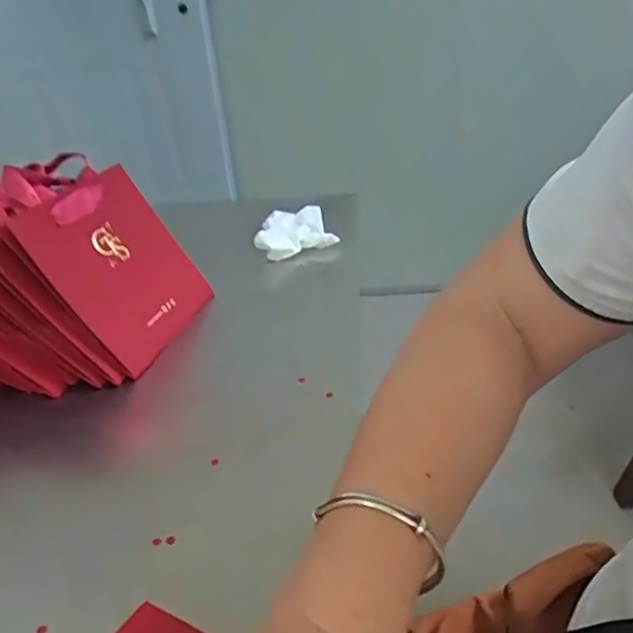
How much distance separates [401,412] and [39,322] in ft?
0.91

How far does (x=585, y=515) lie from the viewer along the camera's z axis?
132.9 cm

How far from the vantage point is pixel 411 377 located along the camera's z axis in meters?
0.31

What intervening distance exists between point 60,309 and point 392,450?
0.878ft

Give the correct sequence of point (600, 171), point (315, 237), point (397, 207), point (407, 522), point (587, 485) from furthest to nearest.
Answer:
point (587, 485) → point (397, 207) → point (315, 237) → point (600, 171) → point (407, 522)

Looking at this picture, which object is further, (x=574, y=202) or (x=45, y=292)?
(x=45, y=292)

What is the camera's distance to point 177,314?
0.56m

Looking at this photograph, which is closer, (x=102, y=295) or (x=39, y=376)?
(x=39, y=376)

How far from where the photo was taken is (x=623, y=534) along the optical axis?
132.1 centimetres

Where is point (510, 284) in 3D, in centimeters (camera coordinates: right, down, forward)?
(9.8, -1.6, 31.5)

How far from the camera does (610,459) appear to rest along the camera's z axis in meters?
1.33

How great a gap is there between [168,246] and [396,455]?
1.058ft

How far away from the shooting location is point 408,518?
0.25 metres

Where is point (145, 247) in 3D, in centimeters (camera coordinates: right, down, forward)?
(-14.5, -5.8, 52.6)

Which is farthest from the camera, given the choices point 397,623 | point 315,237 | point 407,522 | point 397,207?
point 397,207

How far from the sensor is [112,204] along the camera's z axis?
50.6cm

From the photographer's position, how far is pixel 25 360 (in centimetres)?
44.8

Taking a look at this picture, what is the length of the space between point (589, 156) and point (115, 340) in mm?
402

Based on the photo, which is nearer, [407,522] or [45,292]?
[407,522]

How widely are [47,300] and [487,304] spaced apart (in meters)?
0.30

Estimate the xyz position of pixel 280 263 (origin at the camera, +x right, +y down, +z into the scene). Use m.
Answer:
(-0.036, -0.054, 0.632)

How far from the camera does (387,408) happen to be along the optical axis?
305 mm

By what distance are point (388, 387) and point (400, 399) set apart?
0.01 meters
